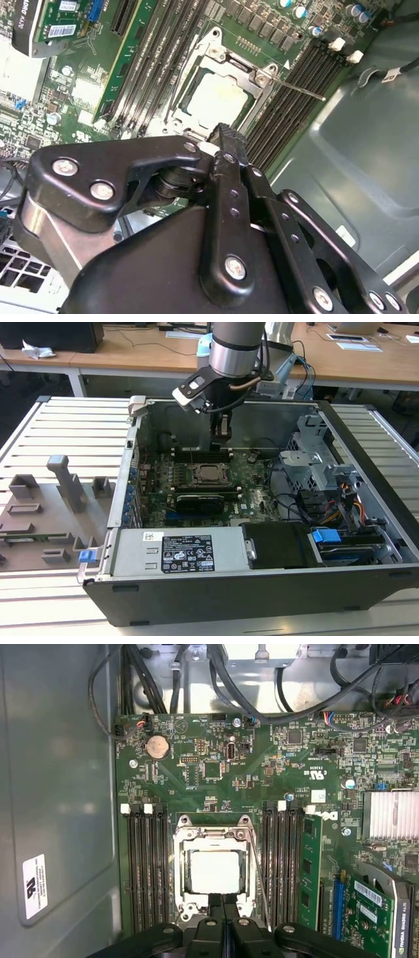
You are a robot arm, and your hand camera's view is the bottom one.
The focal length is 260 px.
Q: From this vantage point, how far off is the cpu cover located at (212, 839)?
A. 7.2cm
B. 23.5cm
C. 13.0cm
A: B.
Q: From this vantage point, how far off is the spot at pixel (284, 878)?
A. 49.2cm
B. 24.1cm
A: B.
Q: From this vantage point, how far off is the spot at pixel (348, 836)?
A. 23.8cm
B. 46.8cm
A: A.
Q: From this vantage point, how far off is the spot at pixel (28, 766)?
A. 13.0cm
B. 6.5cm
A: A.
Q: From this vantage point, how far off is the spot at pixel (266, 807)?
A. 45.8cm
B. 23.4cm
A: B.
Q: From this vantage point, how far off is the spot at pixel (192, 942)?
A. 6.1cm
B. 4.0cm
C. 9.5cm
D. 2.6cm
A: C.
